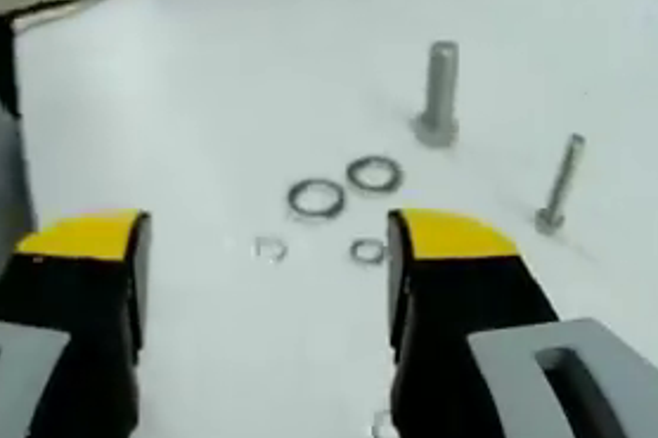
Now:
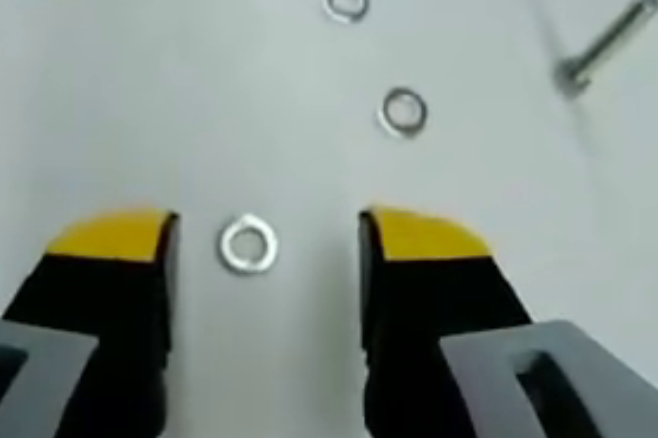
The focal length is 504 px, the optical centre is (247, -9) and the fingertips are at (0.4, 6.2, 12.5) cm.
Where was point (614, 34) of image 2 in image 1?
[564, 173]
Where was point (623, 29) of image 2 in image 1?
[569, 166]
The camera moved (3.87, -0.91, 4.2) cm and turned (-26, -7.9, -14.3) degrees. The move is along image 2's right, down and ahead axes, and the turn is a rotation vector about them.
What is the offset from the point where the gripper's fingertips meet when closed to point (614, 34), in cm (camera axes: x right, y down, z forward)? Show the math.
In image 1: (564, 173)
Lens distortion: too large to triangulate
Depth ~ 14.4 cm
Right of the camera ~ 13.0 cm
Down from the camera ~ 1.5 cm
From the fingertips = (right, down, depth) - fingertips = (13.0, 1.5, 14.4) - (0.4, 6.2, 12.5) = (12.6, -4.7, 1.9) cm
If I closed now, would that point be between the fingertips? no
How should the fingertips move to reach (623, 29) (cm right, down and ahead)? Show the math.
In image 1: (569, 166)
Lens distortion: too large to triangulate
Depth ~ 13.9 cm
Right of the camera ~ 13.0 cm
Down from the camera ~ 1.3 cm
From the fingertips = (right, down, depth) - fingertips = (13.0, 1.3, 13.9) - (0.4, 6.2, 12.5) = (12.6, -4.9, 1.4) cm
If I closed now, would that point be between the fingertips? no
